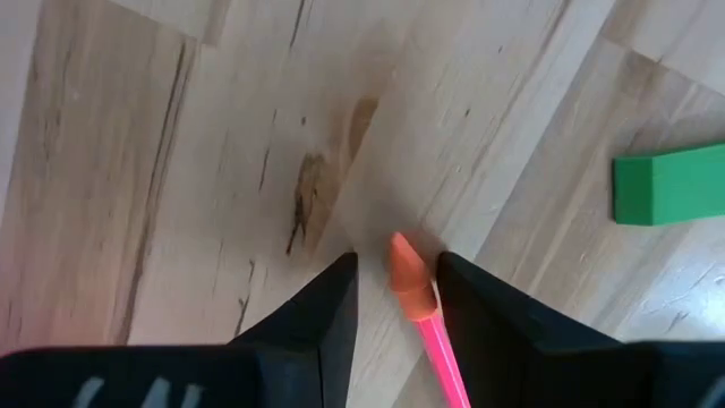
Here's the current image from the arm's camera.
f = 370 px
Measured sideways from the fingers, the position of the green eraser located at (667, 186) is 2.6 in to the right.
